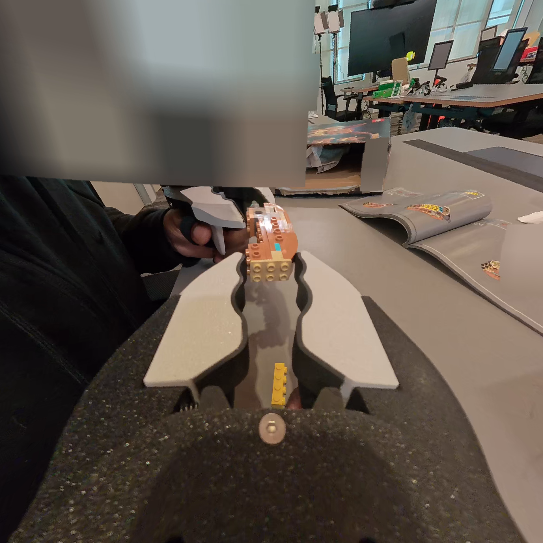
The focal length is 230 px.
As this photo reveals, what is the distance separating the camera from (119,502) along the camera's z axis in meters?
0.04

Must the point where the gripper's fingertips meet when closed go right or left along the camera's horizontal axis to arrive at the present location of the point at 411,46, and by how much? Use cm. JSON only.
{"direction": "right", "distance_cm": 276.3}

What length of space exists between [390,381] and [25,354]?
184mm

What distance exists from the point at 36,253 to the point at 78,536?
190 millimetres

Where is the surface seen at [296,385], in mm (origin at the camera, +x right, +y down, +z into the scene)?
(20, 94, 186)

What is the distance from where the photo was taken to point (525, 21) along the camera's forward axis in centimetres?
441.9

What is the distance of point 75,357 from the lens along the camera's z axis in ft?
0.51

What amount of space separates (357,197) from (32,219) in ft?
1.47

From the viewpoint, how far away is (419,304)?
0.23 m

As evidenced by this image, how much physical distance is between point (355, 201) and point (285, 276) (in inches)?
13.49

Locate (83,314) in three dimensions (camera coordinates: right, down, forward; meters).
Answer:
(-0.141, 0.032, 0.171)

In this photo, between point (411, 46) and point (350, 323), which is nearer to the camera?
point (350, 323)

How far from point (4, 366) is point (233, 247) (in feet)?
0.64

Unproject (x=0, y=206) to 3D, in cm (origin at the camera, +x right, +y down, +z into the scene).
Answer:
(-17.9, -4.3, 15.0)

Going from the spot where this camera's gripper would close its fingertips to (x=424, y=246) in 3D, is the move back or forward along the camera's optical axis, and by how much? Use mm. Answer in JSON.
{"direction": "forward", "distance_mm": 131}

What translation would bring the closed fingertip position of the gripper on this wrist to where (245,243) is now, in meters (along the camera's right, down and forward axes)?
(-0.031, -0.024, 0.131)

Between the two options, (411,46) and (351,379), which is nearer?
(351,379)

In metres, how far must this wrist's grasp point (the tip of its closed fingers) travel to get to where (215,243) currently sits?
0.10

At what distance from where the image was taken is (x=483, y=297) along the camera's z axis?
225mm

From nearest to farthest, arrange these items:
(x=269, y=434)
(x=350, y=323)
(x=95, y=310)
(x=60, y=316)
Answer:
(x=269, y=434) → (x=350, y=323) → (x=60, y=316) → (x=95, y=310)

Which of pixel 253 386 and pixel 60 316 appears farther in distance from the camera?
pixel 253 386

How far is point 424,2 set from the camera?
409.9 centimetres

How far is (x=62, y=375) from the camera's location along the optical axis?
144 millimetres

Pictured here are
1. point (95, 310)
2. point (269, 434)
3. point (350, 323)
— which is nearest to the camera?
point (269, 434)

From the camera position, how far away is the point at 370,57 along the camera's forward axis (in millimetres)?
4584

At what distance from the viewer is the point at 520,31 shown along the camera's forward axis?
2.10m
